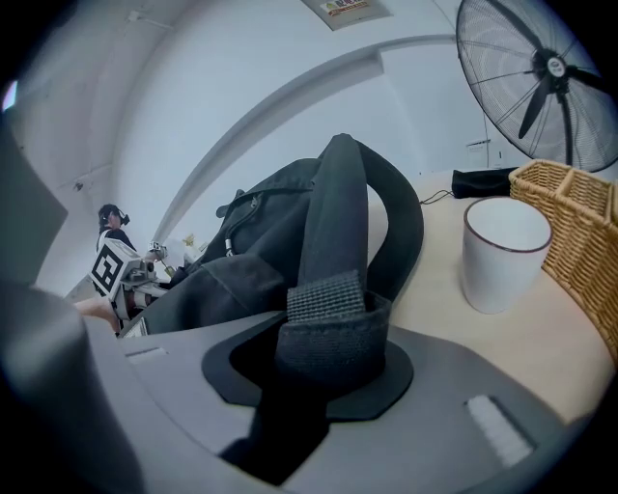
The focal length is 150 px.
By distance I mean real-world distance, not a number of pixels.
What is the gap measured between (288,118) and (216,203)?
1.013 m

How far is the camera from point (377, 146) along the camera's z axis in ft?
2.758

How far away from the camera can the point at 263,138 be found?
3.022 feet

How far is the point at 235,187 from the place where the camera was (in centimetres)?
116.8

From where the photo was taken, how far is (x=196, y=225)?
1486 mm

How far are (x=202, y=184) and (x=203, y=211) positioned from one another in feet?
1.014

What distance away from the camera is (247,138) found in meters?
0.928

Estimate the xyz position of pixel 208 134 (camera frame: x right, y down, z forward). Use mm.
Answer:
(-753, -803, 807)

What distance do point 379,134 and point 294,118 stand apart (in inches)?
23.20

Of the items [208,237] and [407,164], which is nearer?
[407,164]

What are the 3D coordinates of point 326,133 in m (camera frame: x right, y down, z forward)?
(0.121, -0.739, 0.854)

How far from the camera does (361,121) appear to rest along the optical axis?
2.522ft

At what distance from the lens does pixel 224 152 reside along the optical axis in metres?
1.005

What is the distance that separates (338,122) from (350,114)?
94mm

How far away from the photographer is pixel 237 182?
44.91 inches

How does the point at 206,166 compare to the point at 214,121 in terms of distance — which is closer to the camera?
the point at 214,121

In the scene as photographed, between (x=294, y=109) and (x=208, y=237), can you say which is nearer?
(x=294, y=109)

